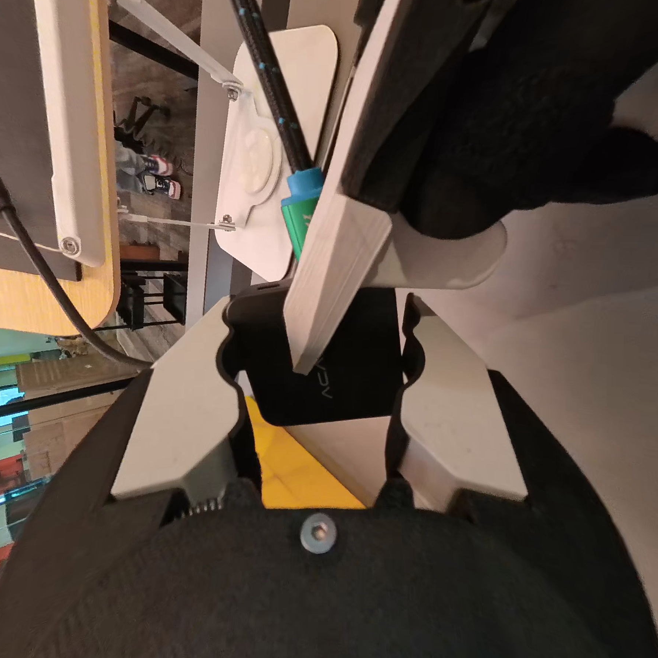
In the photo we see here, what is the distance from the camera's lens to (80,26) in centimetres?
16.6

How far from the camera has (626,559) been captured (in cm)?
5.1

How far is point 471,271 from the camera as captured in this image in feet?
0.30

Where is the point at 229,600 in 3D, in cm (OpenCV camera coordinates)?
(-1.4, 3.8, 4.2)

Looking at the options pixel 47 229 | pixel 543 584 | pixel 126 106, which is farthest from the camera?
pixel 126 106

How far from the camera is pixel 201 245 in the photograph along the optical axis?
0.45 metres

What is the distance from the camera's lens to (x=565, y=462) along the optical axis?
2.57 inches

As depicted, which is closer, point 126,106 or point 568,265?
point 568,265

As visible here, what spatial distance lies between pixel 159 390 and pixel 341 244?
0.205ft

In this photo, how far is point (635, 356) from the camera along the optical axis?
0.496 feet

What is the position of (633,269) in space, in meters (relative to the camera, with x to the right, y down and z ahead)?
(0.146, -0.029, 0.147)

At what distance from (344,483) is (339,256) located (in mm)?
286

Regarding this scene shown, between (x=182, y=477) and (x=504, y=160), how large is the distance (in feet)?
0.31

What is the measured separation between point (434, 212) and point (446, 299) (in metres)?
0.15

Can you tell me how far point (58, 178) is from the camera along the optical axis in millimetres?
178

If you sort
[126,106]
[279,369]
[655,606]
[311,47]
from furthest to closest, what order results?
[126,106]
[311,47]
[655,606]
[279,369]

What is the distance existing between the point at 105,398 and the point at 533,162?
3.62m

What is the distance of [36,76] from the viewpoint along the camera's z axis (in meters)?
0.17

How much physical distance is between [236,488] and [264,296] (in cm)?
6.5

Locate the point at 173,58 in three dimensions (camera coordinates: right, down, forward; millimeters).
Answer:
(-765, -1325, 1425)

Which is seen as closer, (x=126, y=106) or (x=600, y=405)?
(x=600, y=405)

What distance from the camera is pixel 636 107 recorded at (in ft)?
0.46

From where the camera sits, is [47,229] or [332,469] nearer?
[47,229]
